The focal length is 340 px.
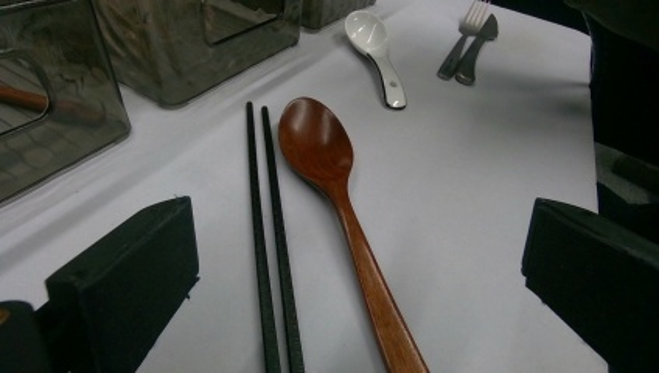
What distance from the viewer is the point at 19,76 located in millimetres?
133

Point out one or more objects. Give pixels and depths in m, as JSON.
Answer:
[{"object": "knife", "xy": [481, 38], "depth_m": 0.377}, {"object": "white ceramic spoon", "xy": [373, 38], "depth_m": 0.312}, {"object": "wooden spoon", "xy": [317, 148], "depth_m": 0.190}]

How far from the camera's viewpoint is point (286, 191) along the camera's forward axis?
0.181 metres

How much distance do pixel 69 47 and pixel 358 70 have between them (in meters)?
0.203

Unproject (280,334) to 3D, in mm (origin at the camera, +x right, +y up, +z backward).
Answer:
(-19, -58, -131)

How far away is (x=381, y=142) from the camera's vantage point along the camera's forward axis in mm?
224

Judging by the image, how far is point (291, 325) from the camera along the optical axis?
0.131 metres

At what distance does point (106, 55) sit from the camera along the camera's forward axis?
0.526 ft

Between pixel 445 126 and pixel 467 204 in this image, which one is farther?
pixel 445 126

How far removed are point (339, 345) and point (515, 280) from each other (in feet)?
0.312

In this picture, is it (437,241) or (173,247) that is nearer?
(173,247)

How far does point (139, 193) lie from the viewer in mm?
166

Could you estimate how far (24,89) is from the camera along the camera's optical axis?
0.137 m

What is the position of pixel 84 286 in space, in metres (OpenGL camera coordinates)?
(-0.036, -0.015, -0.050)

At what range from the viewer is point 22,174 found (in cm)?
15.1

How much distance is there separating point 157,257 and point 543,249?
0.085 meters

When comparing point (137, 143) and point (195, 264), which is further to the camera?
point (137, 143)

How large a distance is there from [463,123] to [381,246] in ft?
0.466
